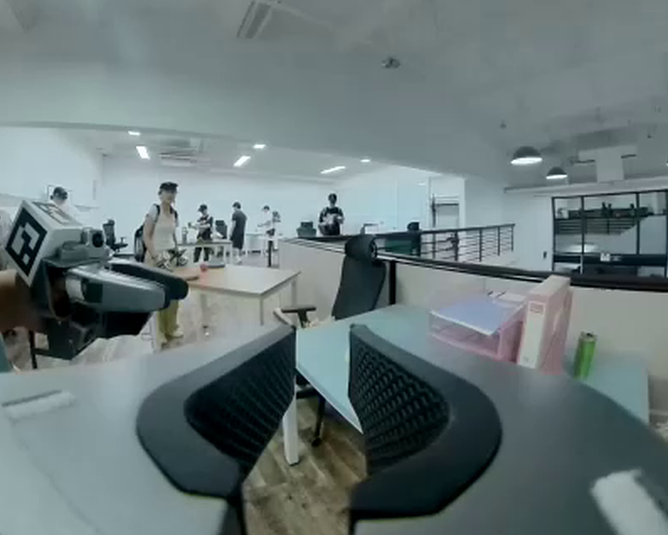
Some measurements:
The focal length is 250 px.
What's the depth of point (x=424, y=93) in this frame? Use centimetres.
Roughly 328 cm from the viewpoint.
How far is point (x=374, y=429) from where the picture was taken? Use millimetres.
It's 101 mm away.
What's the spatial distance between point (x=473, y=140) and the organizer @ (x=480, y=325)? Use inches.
Close to 198 in.
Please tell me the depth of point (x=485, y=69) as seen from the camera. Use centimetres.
The depth is 264 cm.
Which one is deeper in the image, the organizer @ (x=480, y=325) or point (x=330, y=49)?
Point (x=330, y=49) is deeper.
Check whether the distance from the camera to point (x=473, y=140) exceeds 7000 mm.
No
